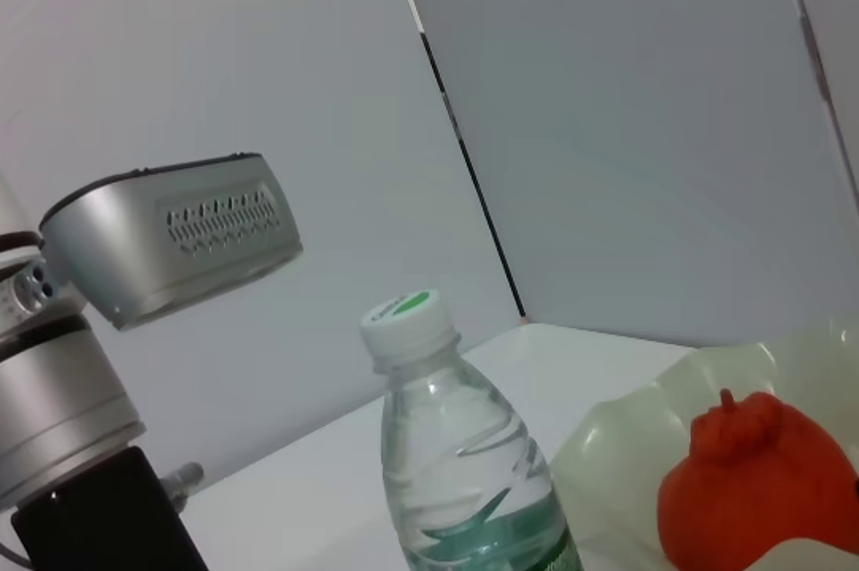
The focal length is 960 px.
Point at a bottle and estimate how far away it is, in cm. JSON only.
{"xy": [469, 479], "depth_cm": 33.1}
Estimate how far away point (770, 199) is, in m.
0.591
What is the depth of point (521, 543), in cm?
33.4
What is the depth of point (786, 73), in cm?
54.4
